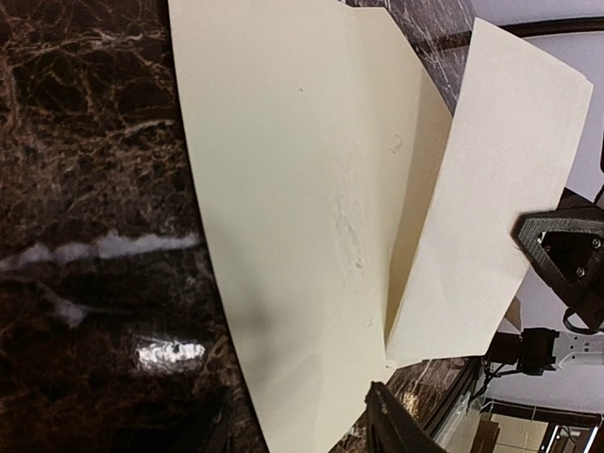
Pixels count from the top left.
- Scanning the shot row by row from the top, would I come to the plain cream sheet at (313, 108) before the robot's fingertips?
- yes
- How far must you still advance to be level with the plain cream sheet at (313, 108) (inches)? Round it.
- 3 inches
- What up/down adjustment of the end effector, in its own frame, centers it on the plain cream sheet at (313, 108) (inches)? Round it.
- up 3 inches
